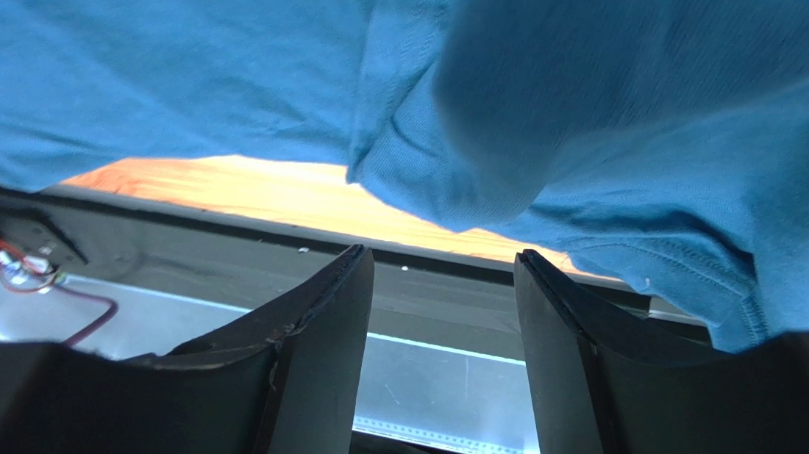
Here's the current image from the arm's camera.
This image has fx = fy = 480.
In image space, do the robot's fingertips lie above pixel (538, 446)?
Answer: yes
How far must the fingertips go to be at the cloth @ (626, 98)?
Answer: roughly 7.2 cm
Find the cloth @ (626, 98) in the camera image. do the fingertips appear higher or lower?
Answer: lower
